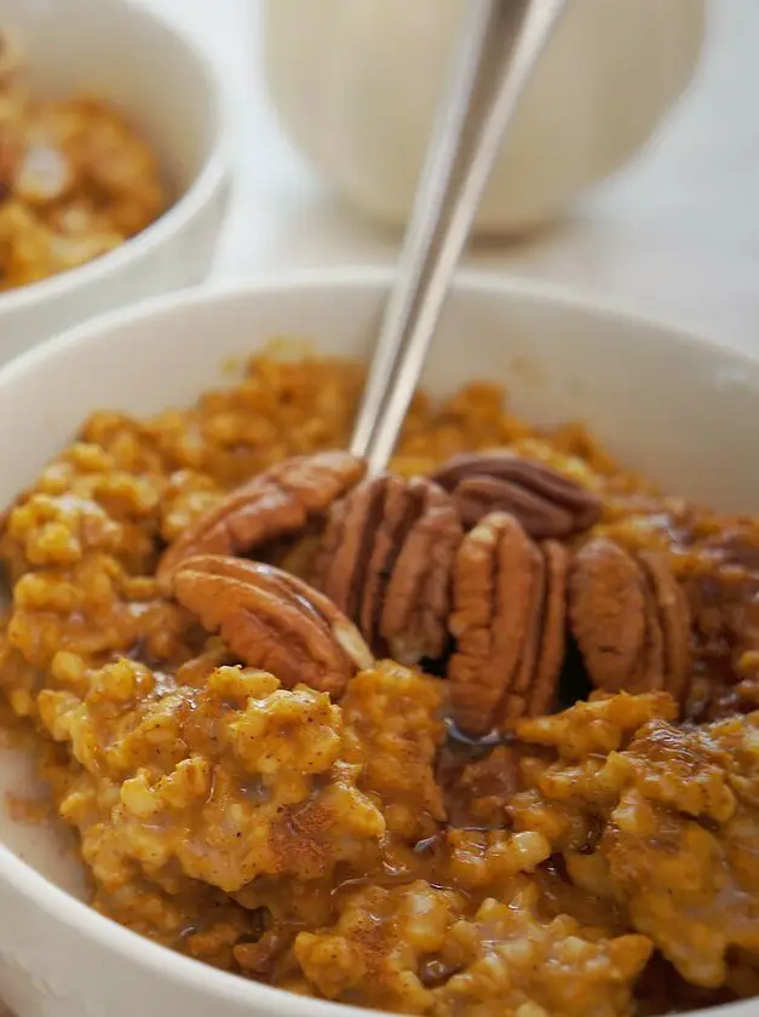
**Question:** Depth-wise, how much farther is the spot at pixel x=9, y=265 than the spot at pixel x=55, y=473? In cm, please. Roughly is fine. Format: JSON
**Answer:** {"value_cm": 5}

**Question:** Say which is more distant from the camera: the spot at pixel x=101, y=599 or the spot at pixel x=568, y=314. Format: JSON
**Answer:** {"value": "spot at pixel x=568, y=314"}

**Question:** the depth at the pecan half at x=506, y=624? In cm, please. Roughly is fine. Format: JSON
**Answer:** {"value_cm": 27}

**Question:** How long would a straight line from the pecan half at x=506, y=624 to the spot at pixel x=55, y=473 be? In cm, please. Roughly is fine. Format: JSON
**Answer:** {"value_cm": 7}

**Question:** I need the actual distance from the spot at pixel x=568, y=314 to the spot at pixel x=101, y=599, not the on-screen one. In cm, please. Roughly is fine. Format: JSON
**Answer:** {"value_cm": 9}

